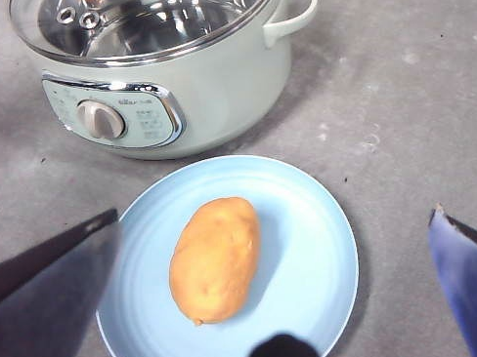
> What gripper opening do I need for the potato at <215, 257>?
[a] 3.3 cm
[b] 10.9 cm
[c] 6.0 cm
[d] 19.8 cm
[c]
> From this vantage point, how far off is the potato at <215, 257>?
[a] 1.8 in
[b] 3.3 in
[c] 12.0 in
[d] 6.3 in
[c]
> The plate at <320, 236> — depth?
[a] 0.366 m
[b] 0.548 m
[a]
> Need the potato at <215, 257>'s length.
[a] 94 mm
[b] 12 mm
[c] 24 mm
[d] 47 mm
[a]
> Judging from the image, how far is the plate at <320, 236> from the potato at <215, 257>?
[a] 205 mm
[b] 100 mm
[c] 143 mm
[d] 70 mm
[b]
